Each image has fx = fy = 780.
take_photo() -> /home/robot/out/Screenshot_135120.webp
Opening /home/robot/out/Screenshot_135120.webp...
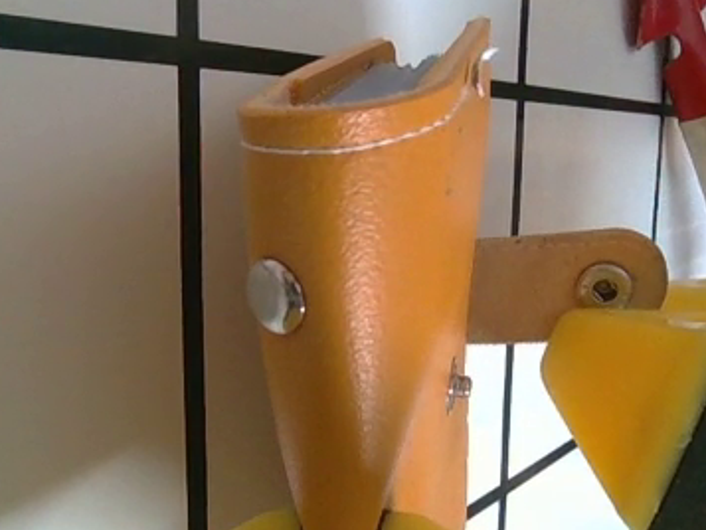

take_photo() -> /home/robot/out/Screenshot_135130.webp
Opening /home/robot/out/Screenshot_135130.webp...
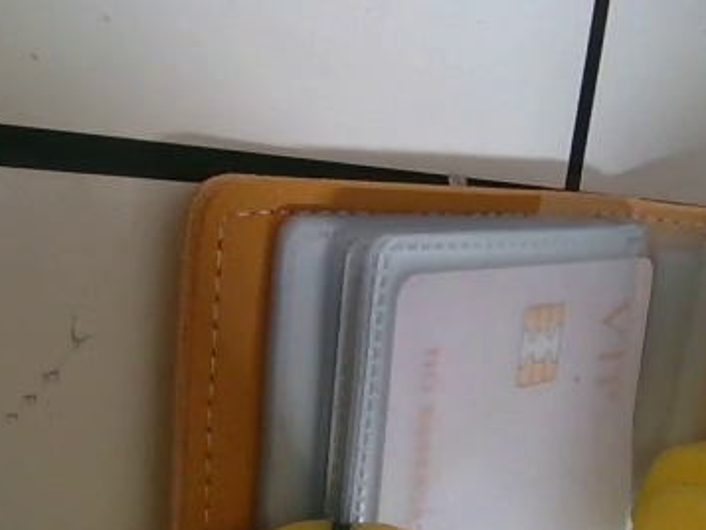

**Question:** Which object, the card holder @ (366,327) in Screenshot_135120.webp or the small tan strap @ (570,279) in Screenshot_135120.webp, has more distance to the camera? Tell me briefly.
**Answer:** The small tan strap is further away.

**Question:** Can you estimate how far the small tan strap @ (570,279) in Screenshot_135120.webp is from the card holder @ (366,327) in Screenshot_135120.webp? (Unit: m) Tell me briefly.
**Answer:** It's about 0.084 m.

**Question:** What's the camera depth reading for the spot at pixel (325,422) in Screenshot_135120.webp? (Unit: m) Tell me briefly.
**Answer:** Its depth is about 0.070 m.

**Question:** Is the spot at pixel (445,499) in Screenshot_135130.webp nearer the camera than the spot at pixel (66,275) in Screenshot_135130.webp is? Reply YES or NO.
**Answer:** NO

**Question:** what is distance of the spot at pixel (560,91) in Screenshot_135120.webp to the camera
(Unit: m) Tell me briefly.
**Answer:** Somewhere near 0.203 m.

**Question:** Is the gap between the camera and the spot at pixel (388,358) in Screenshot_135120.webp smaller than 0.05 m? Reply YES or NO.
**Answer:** NO

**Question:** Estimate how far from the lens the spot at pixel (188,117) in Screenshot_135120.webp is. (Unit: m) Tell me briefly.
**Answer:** I'd say 0.112 m.

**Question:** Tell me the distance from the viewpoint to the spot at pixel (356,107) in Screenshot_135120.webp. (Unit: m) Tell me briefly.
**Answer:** Its depth is about 0.063 m.

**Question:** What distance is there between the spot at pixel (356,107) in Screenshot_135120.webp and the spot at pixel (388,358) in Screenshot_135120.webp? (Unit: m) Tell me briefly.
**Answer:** I get 0.023 m.

